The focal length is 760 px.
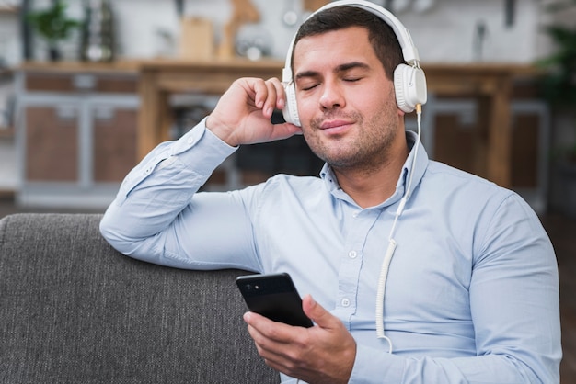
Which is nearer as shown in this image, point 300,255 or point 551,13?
point 300,255

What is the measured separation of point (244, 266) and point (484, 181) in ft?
1.47

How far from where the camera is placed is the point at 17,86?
5.74 metres

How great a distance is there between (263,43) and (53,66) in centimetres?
155

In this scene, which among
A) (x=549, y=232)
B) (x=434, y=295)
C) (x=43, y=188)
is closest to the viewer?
(x=434, y=295)

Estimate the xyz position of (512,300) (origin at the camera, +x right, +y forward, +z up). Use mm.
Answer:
(316, 1065, -153)

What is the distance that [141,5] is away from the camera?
6.14 meters

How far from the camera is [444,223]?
3.87ft

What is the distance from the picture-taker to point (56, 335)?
1293mm

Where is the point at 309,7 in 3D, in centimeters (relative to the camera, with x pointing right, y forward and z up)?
(17, 593, 144)

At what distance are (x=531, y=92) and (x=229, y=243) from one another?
4.91 metres

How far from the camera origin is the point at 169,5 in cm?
616

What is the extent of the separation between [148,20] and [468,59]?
261 centimetres

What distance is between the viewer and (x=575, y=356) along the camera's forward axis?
8.50ft

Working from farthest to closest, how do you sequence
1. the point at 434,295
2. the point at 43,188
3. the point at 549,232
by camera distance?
the point at 43,188, the point at 549,232, the point at 434,295

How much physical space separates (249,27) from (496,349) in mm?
5082

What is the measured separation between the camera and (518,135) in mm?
5809

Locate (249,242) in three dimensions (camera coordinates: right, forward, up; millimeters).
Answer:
(-68, 1361, -92)

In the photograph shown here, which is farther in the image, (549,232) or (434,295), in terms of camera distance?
(549,232)

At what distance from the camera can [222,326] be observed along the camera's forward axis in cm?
131

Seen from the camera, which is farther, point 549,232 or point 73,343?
point 549,232

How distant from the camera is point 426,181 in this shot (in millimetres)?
1256

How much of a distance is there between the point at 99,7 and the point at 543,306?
17.4ft
